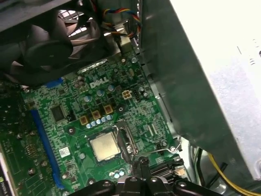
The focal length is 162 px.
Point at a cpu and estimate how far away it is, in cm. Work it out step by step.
Pixel: (105, 147)
Edge pixels: (100, 134), (110, 158)
Span in the image = sqrt((110 - 100)^2 + (158 - 134)^2) = 26 px
True span: about 3.4 cm
Distance from the camera = focal length * true span / span in the image = 162 * 3.4 / 26 = 21.2 cm
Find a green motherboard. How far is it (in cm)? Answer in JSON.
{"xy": [134, 111], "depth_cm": 22.2}
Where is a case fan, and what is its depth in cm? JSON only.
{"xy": [45, 49], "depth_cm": 11.9}
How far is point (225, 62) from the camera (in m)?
0.080
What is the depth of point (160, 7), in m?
0.098
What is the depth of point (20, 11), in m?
0.084
